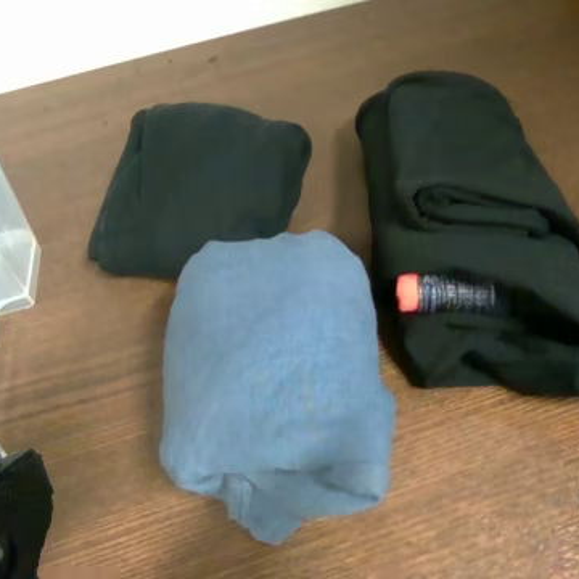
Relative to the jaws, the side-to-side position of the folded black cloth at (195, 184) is 0.059 meters left.
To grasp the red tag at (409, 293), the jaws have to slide right.
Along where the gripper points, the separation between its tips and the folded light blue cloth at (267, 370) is 0.091 meters.
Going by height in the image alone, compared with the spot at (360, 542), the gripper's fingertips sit higher.
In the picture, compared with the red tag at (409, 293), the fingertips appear lower.
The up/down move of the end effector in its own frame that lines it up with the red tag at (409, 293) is 0.033 meters down.
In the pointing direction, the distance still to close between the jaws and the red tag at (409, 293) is 0.151 meters.
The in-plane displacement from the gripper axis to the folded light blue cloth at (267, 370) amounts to 0.011 meters left and 0.037 meters down.
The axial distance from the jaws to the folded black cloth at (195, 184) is 0.224 meters.
